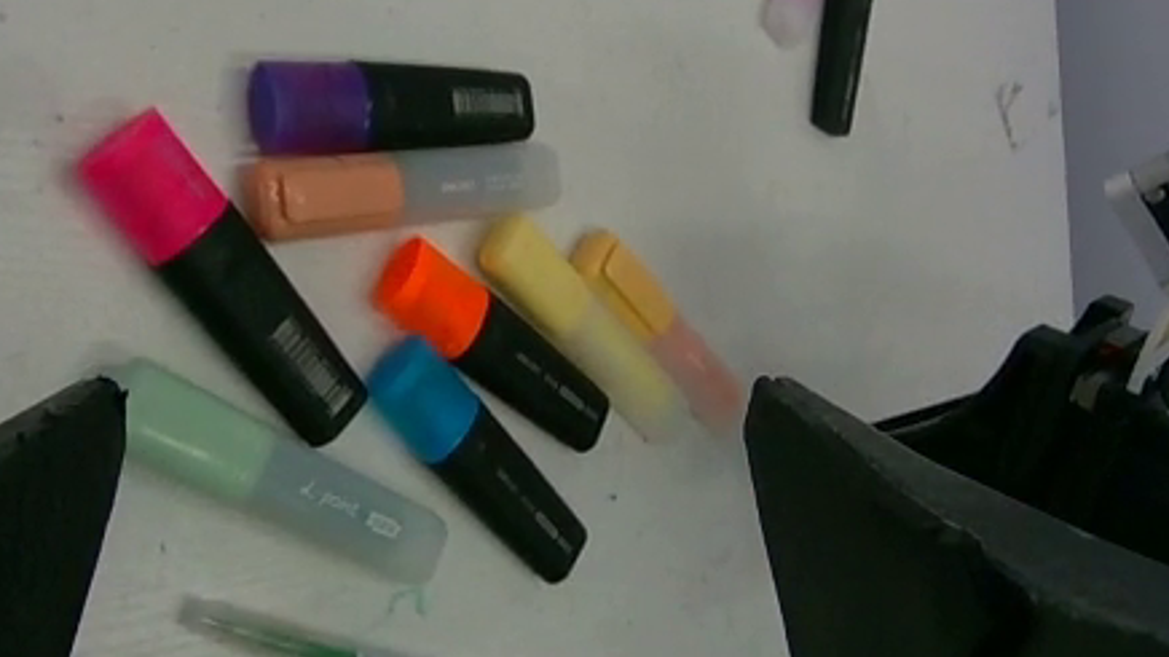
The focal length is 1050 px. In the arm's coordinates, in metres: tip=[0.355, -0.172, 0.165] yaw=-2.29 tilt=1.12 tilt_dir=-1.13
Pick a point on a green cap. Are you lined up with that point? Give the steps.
Green cap: at (189, 433)
Going straight down, the gripper lands at: (76, 380)
Offset right in the picture ≈ 0.023 m
Offset up in the picture ≈ -0.013 m
Picture right, in the arm's axes = (cos(yaw), sin(yaw)) = (cos(-2.29), sin(-2.29)) = (-0.659, -0.752)
Picture up, in the arm's axes = (-sin(yaw), cos(yaw)) = (0.752, -0.659)
Move = offset right × picture right + offset up × picture up = 0.023 × (-0.659, -0.752) + (-0.013) × (0.752, -0.659) = (-0.025, -0.009) m
Goal = tip + move = (0.355, -0.172) + (-0.025, -0.009) = (0.330, -0.181) m
Length of the move = √((-0.025)² + (-0.009)²) = 0.027 m
Lined up (within 0.02 m)? 0.027 ≥ 0.02, so no
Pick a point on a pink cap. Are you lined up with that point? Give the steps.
Pink cap: at (143, 175)
Going straight down, the gripper lands at: (76, 380)
Offset right in the picture ≈ 0.008 m
Offset up in the picture ≈ 0.052 m
Picture right, in the arm's axes = (cos(yaw), sin(yaw)) = (cos(-2.29), sin(-2.29)) = (-0.659, -0.752)
Picture up, in the arm's axes = (-sin(yaw), cos(yaw)) = (0.752, -0.659)
Move = offset right × picture right + offset up × picture up = 0.008 × (-0.659, -0.752) + 0.052 × (0.752, -0.659) = (0.034, -0.040) m
Goal = tip + move = (0.355, -0.172) + (0.034, -0.040) = (0.389, -0.212) m
Length of the move = √(0.034² + (-0.040)²) = 0.052 m
Lined up (within 0.02 m)? 0.052 ≥ 0.02, so no
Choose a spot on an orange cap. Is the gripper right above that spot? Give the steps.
Orange cap: at (427, 296)
Going straight down, the gripper lands at: (76, 380)
Offset right in the picture ≈ 0.099 m
Offset up in the picture ≈ 0.025 m
Picture right, in the arm's axes = (cos(yaw), sin(yaw)) = (cos(-2.29), sin(-2.29)) = (-0.659, -0.752)
Picture up, in the arm's axes = (-sin(yaw), cos(yaw)) = (0.752, -0.659)
Move = offset right × picture right + offset up × picture up = 0.099 × (-0.659, -0.752) + 0.025 × (0.752, -0.659) = (-0.046, -0.091) m
Goal = tip + move = (0.355, -0.172) + (-0.046, -0.091) = (0.309, -0.263) m
Length of the move = √((-0.046)² + (-0.091)²) = 0.102 m
Lined up (within 0.02 m)? 0.102 ≥ 0.02, so no
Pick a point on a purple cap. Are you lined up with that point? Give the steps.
Purple cap: at (309, 108)
Going straight down, the gripper lands at: (76, 380)
Offset right in the picture ≈ 0.055 m
Offset up in the picture ≈ 0.076 m
Picture right, in the arm's axes = (cos(yaw), sin(yaw)) = (cos(-2.29), sin(-2.29)) = (-0.659, -0.752)
Picture up, in the arm's axes = (-sin(yaw), cos(yaw)) = (0.752, -0.659)
Move = offset right × picture right + offset up × picture up = 0.055 × (-0.659, -0.752) + 0.076 × (0.752, -0.659) = (0.021, -0.091) m
Goal = tip + move = (0.355, -0.172) + (0.021, -0.091) = (0.376, -0.263) m
Length of the move = √(0.021² + (-0.091)²) = 0.093 m
Lined up (within 0.02 m)? 0.093 ≥ 0.02, so no
